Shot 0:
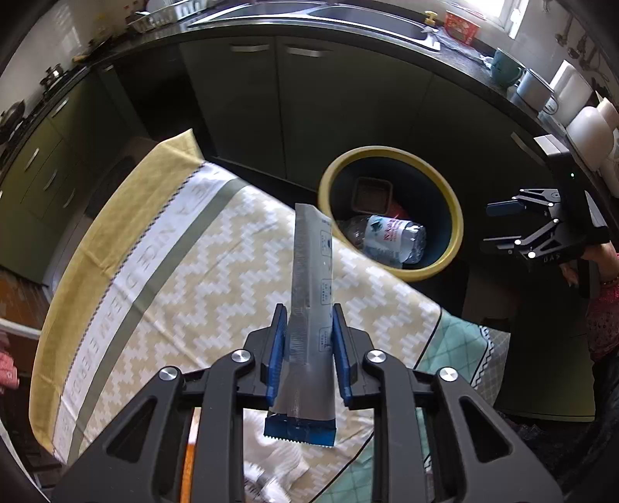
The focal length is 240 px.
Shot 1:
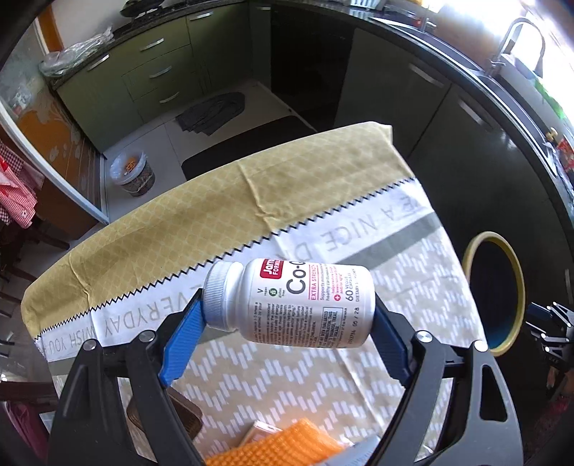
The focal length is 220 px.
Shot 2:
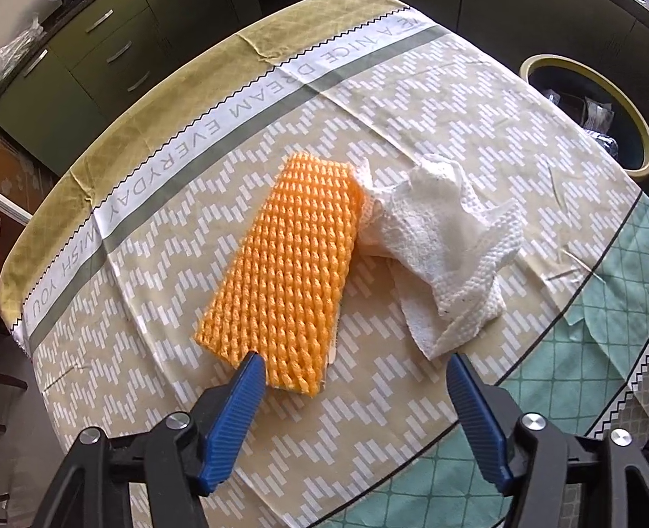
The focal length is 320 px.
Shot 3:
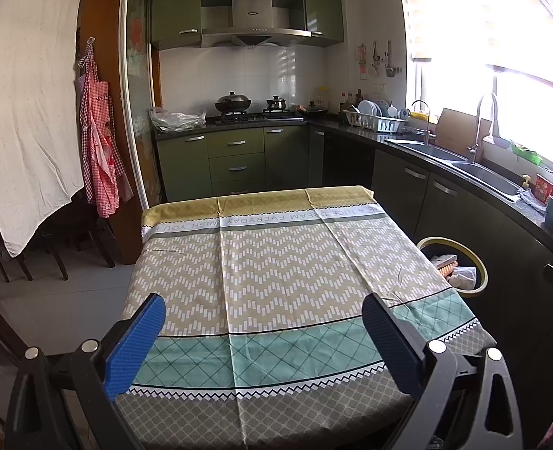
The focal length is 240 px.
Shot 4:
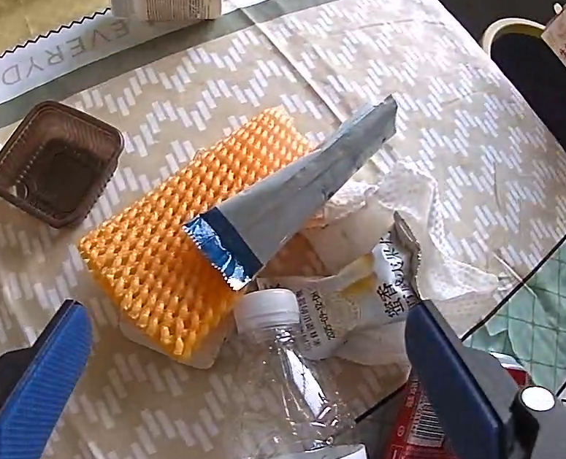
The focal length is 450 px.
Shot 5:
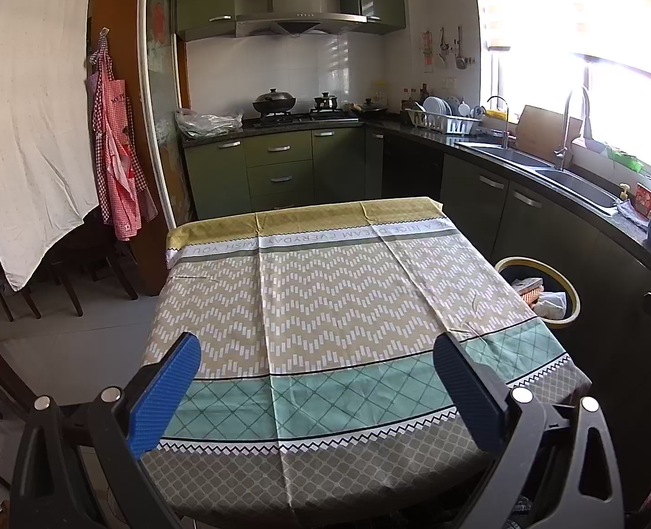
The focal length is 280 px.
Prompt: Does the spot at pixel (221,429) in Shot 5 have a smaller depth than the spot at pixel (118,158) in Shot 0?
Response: yes

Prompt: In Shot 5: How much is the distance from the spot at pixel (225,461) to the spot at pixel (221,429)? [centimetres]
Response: 3.8 cm

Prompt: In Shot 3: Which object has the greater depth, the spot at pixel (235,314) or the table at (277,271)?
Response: the table at (277,271)

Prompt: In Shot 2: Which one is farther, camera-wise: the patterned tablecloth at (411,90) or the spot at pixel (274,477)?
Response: the patterned tablecloth at (411,90)

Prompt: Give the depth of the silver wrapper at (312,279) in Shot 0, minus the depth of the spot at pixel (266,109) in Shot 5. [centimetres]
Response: -169.0 cm

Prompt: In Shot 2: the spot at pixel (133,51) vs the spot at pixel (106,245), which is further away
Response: the spot at pixel (133,51)

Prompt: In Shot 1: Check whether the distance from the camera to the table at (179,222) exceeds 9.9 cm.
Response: yes

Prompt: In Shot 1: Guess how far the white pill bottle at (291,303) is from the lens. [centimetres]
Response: 9.5 cm

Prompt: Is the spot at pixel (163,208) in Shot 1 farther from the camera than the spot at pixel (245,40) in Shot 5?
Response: no

